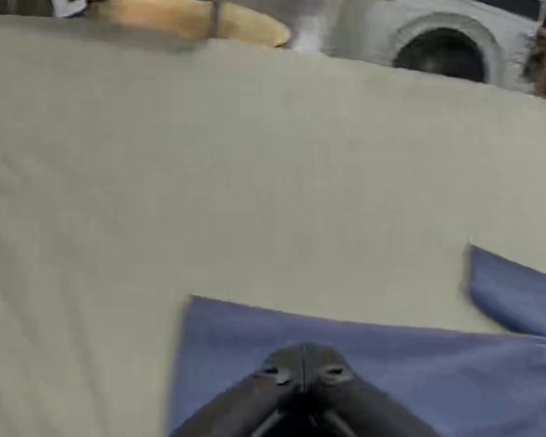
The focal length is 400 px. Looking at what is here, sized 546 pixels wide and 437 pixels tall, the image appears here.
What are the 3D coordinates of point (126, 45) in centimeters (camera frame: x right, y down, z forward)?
(-29.2, -32.9, 70.1)

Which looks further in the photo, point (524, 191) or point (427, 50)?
point (427, 50)

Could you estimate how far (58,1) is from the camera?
2.080m

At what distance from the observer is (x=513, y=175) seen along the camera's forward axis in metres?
0.539

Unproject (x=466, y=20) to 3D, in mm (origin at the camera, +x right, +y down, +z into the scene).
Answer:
(604, -606, 1046)

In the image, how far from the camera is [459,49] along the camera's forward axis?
1.130m

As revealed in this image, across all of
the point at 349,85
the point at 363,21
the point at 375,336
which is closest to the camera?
the point at 375,336

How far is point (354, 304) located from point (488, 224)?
22.8 centimetres

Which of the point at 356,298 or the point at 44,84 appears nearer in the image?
the point at 356,298

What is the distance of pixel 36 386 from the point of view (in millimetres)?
220

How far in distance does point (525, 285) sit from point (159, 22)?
56.83 inches

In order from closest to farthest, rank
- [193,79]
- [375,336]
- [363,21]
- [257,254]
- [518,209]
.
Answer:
[375,336], [257,254], [518,209], [193,79], [363,21]

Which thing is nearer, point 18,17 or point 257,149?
point 257,149

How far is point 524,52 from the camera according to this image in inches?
43.03

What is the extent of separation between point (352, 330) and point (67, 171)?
0.313 meters

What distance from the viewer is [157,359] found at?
0.256 meters

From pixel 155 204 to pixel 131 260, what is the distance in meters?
0.073

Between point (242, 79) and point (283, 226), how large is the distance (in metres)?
0.367

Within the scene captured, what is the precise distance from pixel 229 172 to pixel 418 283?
0.226 m

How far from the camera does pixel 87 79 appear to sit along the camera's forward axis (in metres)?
0.555

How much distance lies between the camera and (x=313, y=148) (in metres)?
0.502

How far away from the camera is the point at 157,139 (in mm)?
457

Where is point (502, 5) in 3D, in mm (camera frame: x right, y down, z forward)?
(723, -655, 999)
